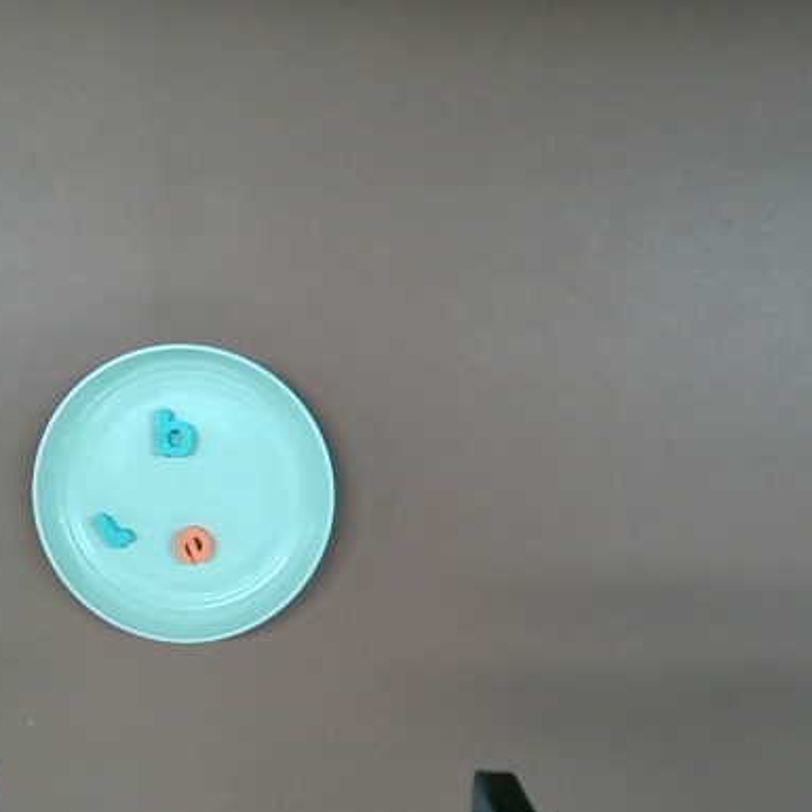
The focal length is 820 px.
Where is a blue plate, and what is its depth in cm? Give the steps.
Pixel: (184, 488)
Edges: (34, 493), (334, 493)
Size in the image = 334 - 34 = 300 px
Physical size ≈ 19.8 cm
Depth = focal length × physical size / size in the image = 820 × 19.8 / 300 = 54.1 cm
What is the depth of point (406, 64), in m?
0.522
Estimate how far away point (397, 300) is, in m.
0.541
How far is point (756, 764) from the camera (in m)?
0.573
